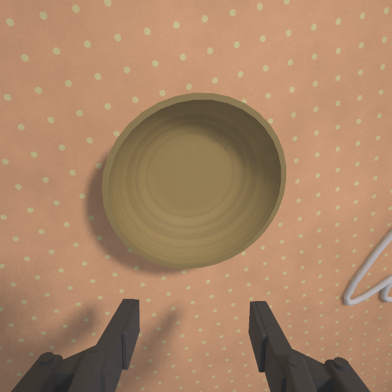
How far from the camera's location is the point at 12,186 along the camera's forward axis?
0.159 metres

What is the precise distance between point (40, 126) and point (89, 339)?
15.0cm

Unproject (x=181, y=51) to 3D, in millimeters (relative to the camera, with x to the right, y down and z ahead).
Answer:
(-7, -73, 150)

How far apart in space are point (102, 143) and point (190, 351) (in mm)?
176

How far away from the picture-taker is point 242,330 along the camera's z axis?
0.785ft

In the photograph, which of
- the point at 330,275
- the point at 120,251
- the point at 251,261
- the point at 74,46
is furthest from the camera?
the point at 330,275

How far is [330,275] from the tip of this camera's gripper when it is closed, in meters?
0.142

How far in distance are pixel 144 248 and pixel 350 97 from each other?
151mm

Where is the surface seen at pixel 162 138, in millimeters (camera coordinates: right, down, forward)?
(-18, -31, 160)

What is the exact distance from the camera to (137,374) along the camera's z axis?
0.234m

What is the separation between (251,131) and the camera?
6.14 inches

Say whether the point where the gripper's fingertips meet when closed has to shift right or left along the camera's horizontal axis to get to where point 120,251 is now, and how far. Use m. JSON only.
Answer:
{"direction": "left", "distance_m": 0.047}

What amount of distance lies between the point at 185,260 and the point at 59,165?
0.087 metres

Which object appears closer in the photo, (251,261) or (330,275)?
(251,261)

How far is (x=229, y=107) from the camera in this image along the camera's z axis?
0.143m

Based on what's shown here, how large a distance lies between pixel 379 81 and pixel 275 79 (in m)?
0.068

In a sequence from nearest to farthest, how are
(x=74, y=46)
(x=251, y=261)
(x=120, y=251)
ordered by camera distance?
(x=74, y=46)
(x=120, y=251)
(x=251, y=261)

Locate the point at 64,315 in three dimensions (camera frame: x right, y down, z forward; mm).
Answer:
(-87, 79, 198)

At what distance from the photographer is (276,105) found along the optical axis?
0.562ft

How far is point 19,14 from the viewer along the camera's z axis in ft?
0.429

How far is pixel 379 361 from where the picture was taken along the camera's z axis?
11.76 inches

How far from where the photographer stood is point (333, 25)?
161 millimetres

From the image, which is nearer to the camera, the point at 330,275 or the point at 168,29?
the point at 168,29

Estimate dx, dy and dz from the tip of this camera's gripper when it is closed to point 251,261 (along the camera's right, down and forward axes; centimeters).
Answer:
(4.0, -1.0, 7.1)

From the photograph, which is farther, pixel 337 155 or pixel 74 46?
pixel 337 155

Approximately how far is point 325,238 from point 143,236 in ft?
0.444
